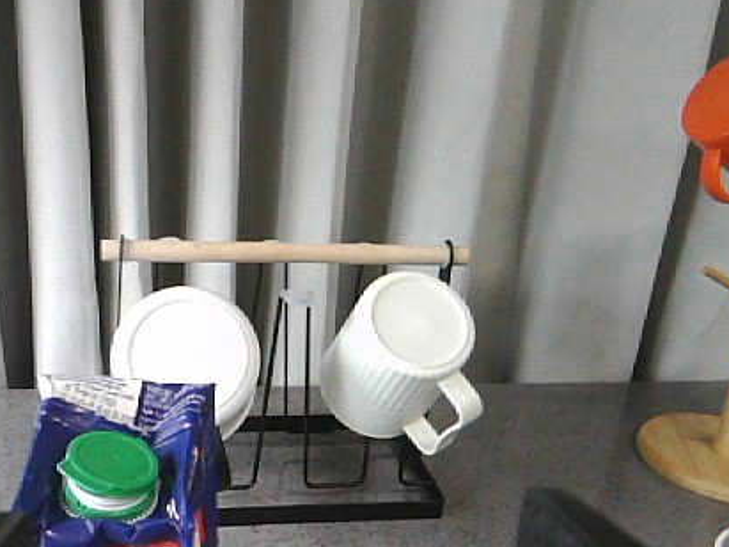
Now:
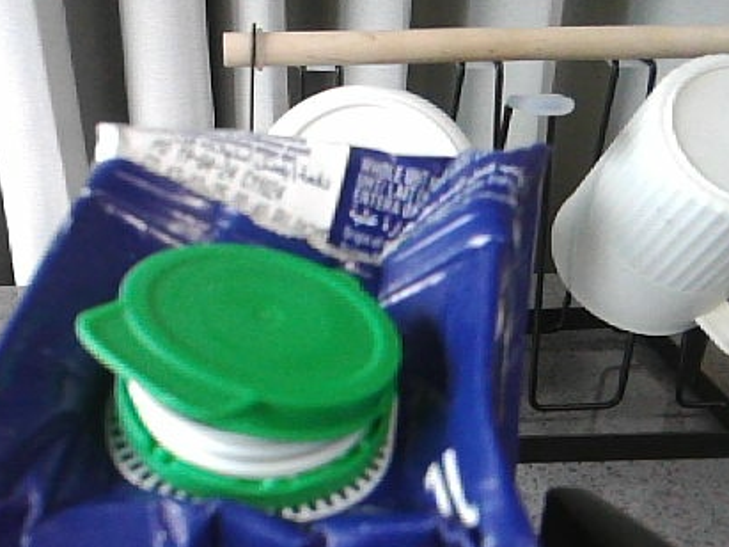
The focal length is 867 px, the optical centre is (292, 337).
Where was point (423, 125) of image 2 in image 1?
[221, 315]
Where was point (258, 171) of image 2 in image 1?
[106, 395]
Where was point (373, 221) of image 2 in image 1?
[151, 412]
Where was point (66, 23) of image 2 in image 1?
out of view
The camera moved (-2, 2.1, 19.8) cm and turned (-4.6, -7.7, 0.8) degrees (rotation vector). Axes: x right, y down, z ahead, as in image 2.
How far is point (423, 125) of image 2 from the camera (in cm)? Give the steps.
Match in image 1: (221, 315)
Lens distortion: small
With the camera's turn undone = (221, 315) rotated by (4.6, 7.7, -0.8) degrees = (337, 245)
Parallax in y = 245 − 125 = 120 px
Pixels from centre = 245 − 337 = -92 px
Depth = (focal length × move down − pixels from centre × move ahead) / parallax = (867 × 2.1 − (-92) × 19.8) / 120 = (1820.7 − (-1821.6)) / 120 = 3642.3 / 120 = 30.4 cm
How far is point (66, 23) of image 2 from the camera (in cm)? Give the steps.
Match in image 1: out of view, so can't triangulate
Depth ≈ 50.8 cm
